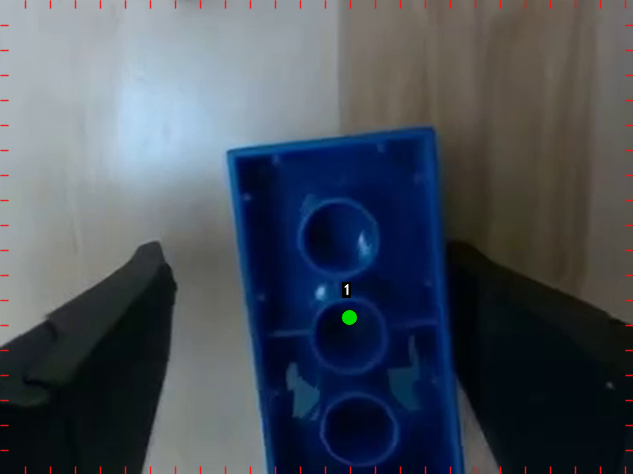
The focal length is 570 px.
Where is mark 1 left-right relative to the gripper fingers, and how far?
right by 0.5 cm
